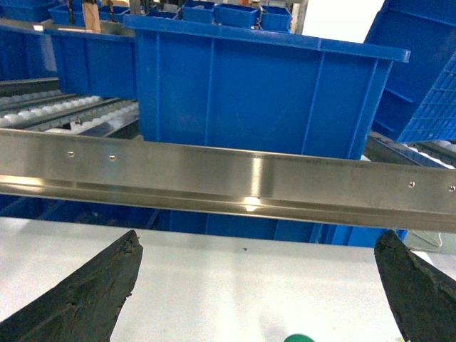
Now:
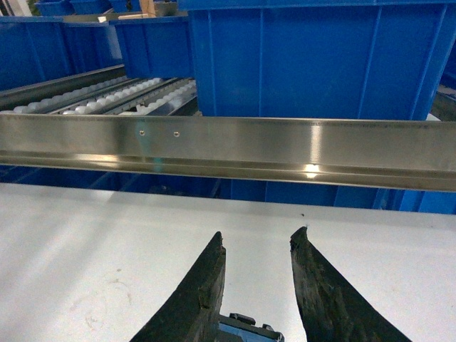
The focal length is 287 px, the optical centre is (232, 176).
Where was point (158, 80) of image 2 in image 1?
[97, 98]
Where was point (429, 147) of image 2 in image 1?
[364, 186]
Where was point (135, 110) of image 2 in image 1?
[68, 127]
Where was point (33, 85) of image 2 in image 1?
out of view
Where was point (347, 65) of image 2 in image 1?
[292, 102]
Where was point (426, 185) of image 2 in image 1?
[361, 221]
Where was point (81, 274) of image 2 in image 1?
out of view
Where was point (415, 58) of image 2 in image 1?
[352, 102]
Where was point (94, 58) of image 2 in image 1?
[22, 66]
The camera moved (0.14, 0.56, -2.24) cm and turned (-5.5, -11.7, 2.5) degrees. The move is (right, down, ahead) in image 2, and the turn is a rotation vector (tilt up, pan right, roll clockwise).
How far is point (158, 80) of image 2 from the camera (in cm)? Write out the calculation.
Same point in image 1: (97, 98)
Lens distortion: small
Corrected for the turn = (97, 98) rotated by (5.5, 11.7, -2.5) degrees = (157, 79)
Parallax in x = 157 - 158 = -1 px, too small to triangulate
Estimated depth: about 89.8 cm
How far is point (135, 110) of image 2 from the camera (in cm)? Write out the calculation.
Same point in image 1: (68, 127)
Lens distortion: small
Corrected for the turn = (68, 127) rotated by (5.5, 11.7, -2.5) degrees = (134, 109)
Parallax in x = 134 - 135 = -1 px, too small to triangulate
Estimated depth: about 69.6 cm
